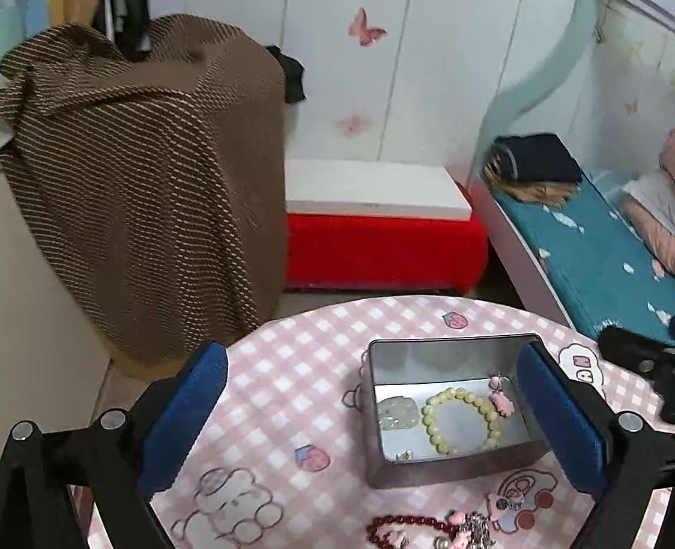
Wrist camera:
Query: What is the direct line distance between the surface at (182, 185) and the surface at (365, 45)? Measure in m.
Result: Looks like 0.870 m.
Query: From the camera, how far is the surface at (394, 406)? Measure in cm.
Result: It's roughly 28.9 cm from the lens.
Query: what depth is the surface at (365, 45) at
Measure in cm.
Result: Maybe 104.6 cm.
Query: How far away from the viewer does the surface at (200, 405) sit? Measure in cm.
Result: It's roughly 9.7 cm from the lens.
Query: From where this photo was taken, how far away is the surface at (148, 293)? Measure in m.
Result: That's 0.679 m.
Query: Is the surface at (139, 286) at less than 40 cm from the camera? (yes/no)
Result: No
